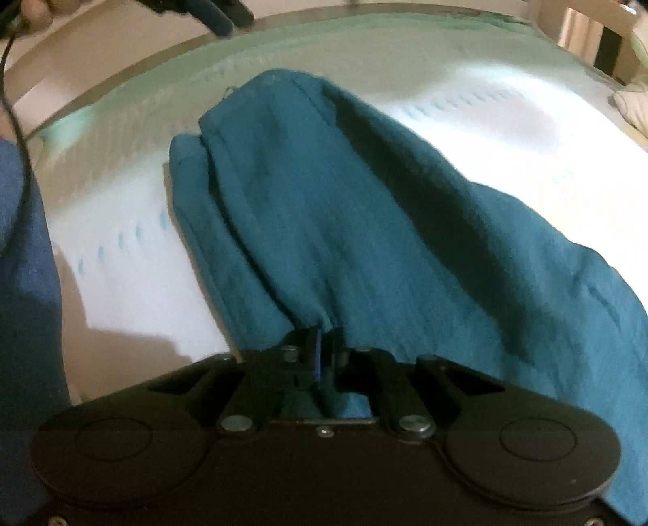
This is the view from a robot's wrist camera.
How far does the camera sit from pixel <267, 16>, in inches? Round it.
Pixel <267, 16> sits about 17 in away.
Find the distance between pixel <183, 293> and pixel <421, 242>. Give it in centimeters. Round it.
Estimated: 14 cm.
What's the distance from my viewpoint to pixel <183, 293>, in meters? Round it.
The depth is 0.17 m.
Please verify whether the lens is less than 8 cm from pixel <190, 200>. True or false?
false
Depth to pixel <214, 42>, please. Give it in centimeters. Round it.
Roughly 41 cm from the viewpoint.
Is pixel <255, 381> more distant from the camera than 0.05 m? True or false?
true
